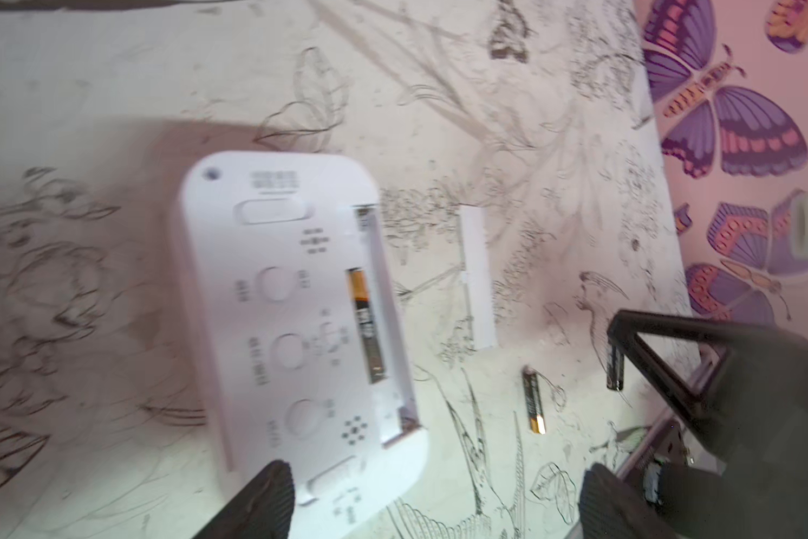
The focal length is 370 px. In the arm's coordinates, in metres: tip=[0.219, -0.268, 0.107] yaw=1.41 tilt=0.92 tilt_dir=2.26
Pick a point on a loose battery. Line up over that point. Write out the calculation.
Loose battery: at (533, 400)
Where the gripper would land: (343, 443)
Error right in the picture ~ 0.180 m
Error up in the picture ~ -0.005 m, after correcting for the viewing angle (in raw pixels, the point is above the landing spot)
Picture right, in the arm's axes = (cos(yaw), sin(yaw)) = (cos(1.41), sin(1.41)) = (0.160, 0.987)
Picture up, in the arm's axes = (-sin(yaw), cos(yaw)) = (-0.987, 0.160)
Move = error right * picture right + error up * picture up = 0.180 * (0.160, 0.987) + (-0.005) * (-0.987, 0.160) = (0.034, 0.177) m
New position = tip + move = (0.219, -0.268) + (0.034, 0.177) = (0.253, -0.091) m
Distance to move = sqrt(0.034**2 + 0.177**2) = 0.180 m
Lined up before the move (within 0.02 m)? 0.180 >= 0.02, so no
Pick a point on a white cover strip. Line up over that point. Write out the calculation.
White cover strip: at (477, 279)
Where the gripper would land: (343, 443)
Error right in the picture ~ 0.120 m
Error up in the picture ~ 0.077 m
Picture right, in the arm's axes = (cos(yaw), sin(yaw)) = (cos(1.41), sin(1.41)) = (0.160, 0.987)
Picture up, in the arm's axes = (-sin(yaw), cos(yaw)) = (-0.987, 0.160)
Move = error right * picture right + error up * picture up = 0.120 * (0.160, 0.987) + 0.077 * (-0.987, 0.160) = (-0.057, 0.131) m
New position = tip + move = (0.219, -0.268) + (-0.057, 0.131) = (0.162, -0.137) m
Distance to move = sqrt((-0.057)**2 + 0.131**2) = 0.143 m
Lined up before the move (within 0.02 m)? 0.143 >= 0.02, so no
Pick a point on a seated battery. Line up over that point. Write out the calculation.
Seated battery: at (368, 329)
Where the gripper would land: (343, 443)
Error right in the picture ~ 0.009 m
Error up in the picture ~ 0.039 m
Picture right, in the arm's axes = (cos(yaw), sin(yaw)) = (cos(1.41), sin(1.41)) = (0.160, 0.987)
Picture up, in the arm's axes = (-sin(yaw), cos(yaw)) = (-0.987, 0.160)
Move = error right * picture right + error up * picture up = 0.009 * (0.160, 0.987) + 0.039 * (-0.987, 0.160) = (-0.037, 0.015) m
New position = tip + move = (0.219, -0.268) + (-0.037, 0.015) = (0.182, -0.253) m
Distance to move = sqrt((-0.037)**2 + 0.015**2) = 0.040 m
Lined up before the move (within 0.02 m)? 0.040 >= 0.02, so no
